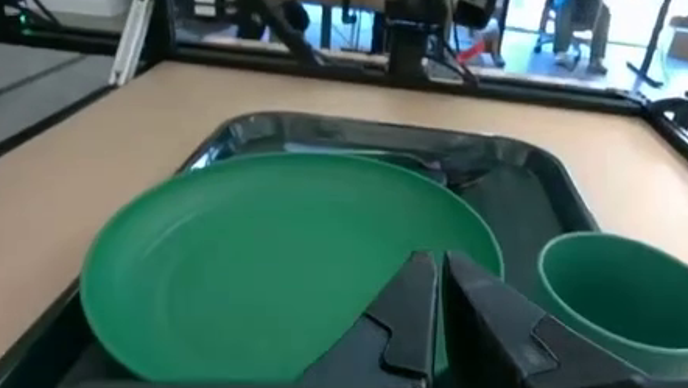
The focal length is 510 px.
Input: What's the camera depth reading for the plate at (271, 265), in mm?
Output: 366 mm
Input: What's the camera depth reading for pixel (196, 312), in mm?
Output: 323 mm
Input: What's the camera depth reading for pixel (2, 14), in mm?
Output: 792 mm
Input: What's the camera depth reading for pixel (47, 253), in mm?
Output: 375 mm
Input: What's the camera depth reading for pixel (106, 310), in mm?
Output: 293 mm
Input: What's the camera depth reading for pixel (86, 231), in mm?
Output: 399 mm
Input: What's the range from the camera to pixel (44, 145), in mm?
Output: 521 mm
